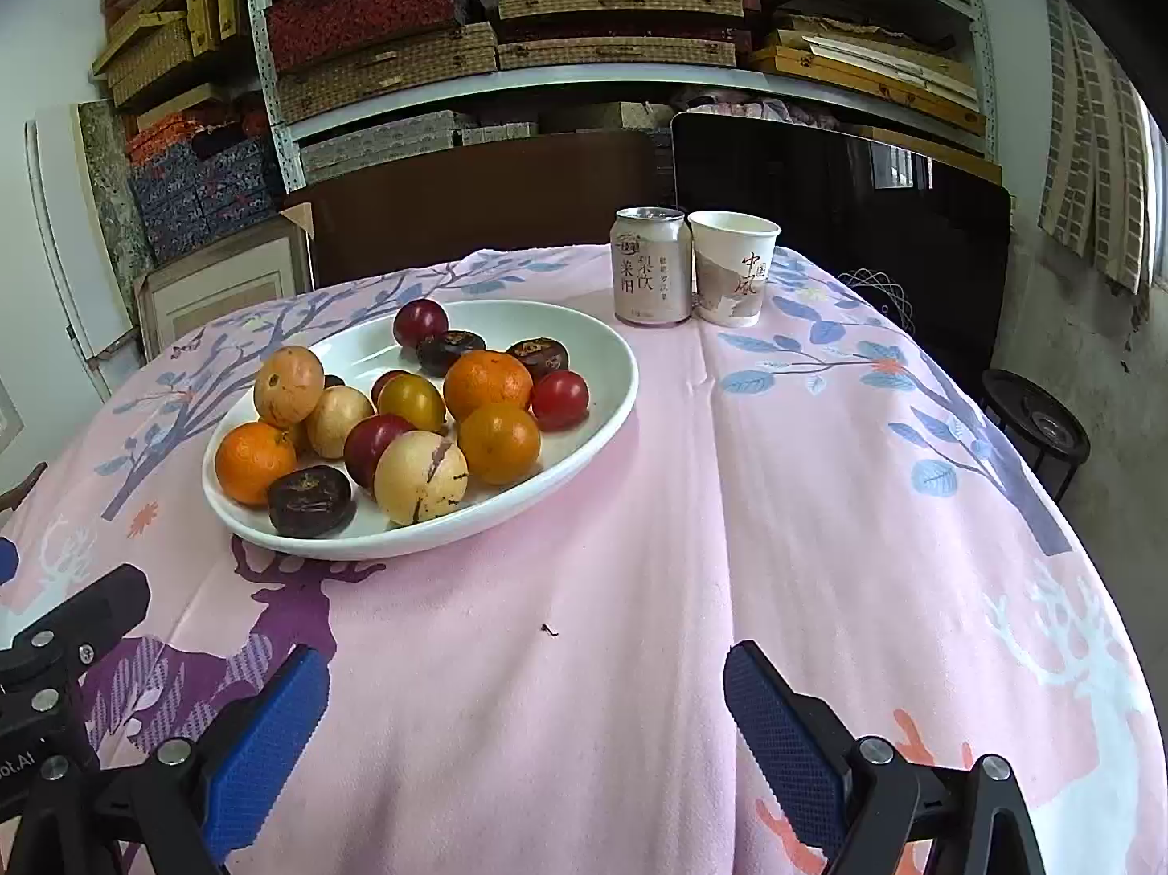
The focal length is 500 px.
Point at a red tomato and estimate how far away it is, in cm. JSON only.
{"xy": [558, 401], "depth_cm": 25.0}
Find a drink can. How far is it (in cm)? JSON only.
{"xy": [647, 238], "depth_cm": 31.7}
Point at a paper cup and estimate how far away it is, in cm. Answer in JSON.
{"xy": [732, 245], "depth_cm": 30.0}
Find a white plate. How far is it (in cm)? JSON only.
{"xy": [357, 353], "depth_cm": 34.8}
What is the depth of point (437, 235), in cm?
102.1
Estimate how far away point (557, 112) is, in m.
0.945
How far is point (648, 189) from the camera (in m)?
0.916
